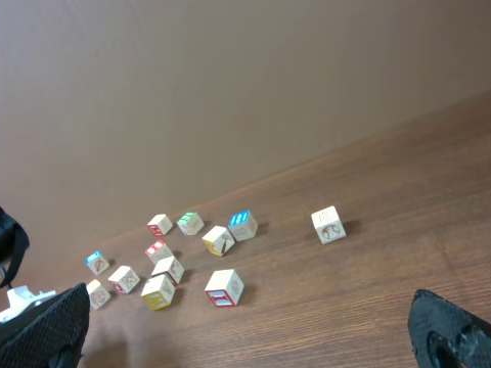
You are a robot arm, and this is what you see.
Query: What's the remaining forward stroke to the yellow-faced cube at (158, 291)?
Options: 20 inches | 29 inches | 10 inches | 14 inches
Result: 10 inches
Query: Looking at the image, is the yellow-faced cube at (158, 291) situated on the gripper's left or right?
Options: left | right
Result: left
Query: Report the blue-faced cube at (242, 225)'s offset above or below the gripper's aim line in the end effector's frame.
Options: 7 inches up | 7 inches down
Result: 7 inches down
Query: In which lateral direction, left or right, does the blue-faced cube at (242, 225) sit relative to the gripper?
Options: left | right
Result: left
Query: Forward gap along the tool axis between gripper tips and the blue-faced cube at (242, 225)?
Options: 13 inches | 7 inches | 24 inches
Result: 13 inches
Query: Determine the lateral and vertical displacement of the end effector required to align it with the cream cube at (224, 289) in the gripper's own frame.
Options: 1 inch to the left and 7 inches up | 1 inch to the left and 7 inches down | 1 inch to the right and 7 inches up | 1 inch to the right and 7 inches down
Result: 1 inch to the left and 7 inches down
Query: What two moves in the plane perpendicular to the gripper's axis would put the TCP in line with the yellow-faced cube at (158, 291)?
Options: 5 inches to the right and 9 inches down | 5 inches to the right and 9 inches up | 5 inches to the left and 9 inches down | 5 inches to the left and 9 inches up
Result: 5 inches to the left and 9 inches down
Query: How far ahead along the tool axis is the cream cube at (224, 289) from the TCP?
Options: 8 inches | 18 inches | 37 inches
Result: 8 inches
